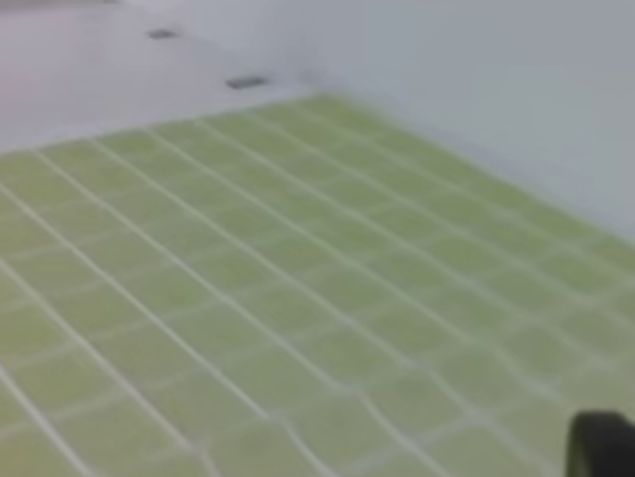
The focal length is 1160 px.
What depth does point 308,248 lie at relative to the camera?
622mm

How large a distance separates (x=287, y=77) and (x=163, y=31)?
17.0 cm

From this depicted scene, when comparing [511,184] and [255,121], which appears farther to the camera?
[255,121]

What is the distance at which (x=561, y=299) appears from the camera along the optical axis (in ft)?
1.91

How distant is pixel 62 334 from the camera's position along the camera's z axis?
528 millimetres

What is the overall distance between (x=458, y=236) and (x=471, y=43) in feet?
0.49

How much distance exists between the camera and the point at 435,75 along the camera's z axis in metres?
0.76

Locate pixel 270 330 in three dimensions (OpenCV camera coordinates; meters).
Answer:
(-0.022, 0.043, 0.541)

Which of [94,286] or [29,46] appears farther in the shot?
[29,46]

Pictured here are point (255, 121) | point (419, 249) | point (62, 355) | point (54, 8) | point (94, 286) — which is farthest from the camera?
point (54, 8)

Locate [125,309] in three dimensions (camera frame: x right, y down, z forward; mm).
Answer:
(-91, 34, 551)

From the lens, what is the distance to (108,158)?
28.42 inches

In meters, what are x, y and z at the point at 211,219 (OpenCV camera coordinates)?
(-0.059, -0.011, 0.647)

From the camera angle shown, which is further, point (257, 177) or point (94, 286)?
point (257, 177)

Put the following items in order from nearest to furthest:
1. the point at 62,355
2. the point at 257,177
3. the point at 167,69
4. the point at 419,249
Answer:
the point at 62,355 → the point at 419,249 → the point at 257,177 → the point at 167,69

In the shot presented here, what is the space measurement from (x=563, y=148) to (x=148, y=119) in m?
0.29

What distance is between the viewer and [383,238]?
637mm

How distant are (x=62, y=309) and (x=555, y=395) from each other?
230mm

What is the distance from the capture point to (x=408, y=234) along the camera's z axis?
64.4cm

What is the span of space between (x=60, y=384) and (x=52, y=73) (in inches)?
18.00

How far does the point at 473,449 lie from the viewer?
465mm

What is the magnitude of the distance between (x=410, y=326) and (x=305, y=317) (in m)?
0.05

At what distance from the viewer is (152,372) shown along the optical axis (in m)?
0.50
